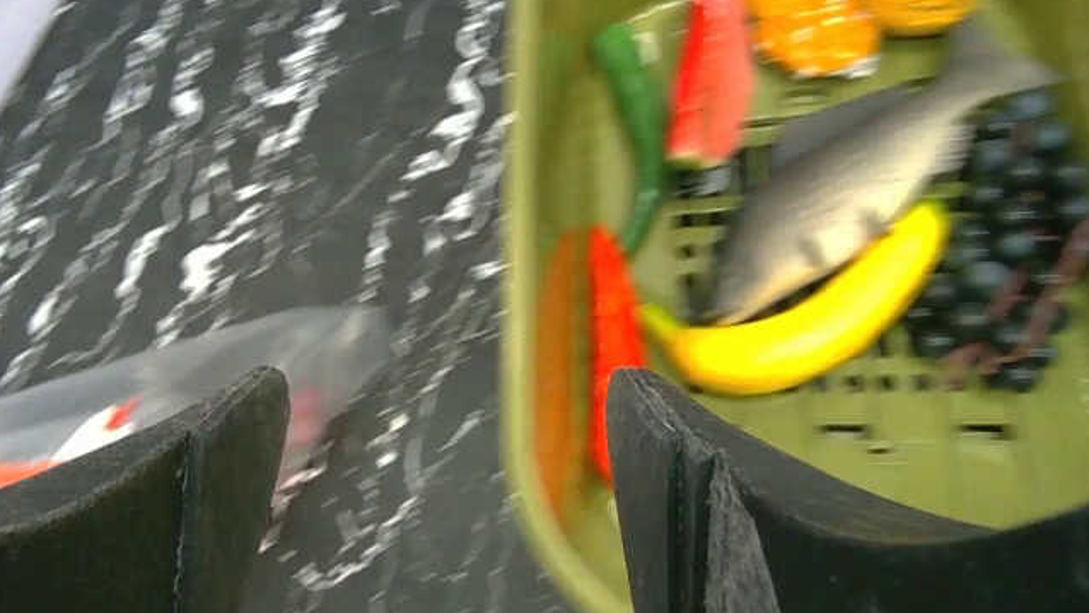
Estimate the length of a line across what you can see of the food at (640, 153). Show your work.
Physical span ≈ 12.3 cm
Opposite edges: (621, 25), (651, 226)
Apparent span = √((651 - 621)² + (226 - 25)²) = 203 px
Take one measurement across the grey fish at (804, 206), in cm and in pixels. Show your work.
Physical span ≈ 20.5 cm
Opposite edges: (691, 305), (995, 40)
Apparent span = √((995 - 691)² + (305 - 40)²) = 403 px
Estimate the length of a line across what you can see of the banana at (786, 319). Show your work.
Physical span ≈ 13.4 cm
Opposite edges: (672, 361), (933, 267)
Apparent span = √((933 - 672)² + (361 - 267)²) = 277 px
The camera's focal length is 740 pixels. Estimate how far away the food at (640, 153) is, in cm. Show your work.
Depth = focal length × physical span / apparent span = 740 × 12.3 / 203 = 44.8 cm
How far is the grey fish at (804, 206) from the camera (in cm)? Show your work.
Depth = focal length × physical span / apparent span = 740 × 20.5 / 403 = 37.6 cm
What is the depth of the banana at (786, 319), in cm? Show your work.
Depth = focal length × physical span / apparent span = 740 × 13.4 / 277 = 35.8 cm
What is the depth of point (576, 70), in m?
0.420
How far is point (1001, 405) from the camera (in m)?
0.359
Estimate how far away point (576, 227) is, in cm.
39.8
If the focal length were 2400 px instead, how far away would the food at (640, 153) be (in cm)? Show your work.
Depth = focal length × physical span / apparent span = 2400 × 12.3 / 203 = 145.4 cm
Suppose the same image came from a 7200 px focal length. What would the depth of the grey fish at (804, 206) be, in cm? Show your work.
Depth = focal length × physical span / apparent span = 7200 × 20.5 / 403 = 366.3 cm
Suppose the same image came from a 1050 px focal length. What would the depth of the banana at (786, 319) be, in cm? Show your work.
Depth = focal length × physical span / apparent span = 1050 × 13.4 / 277 = 50.8 cm
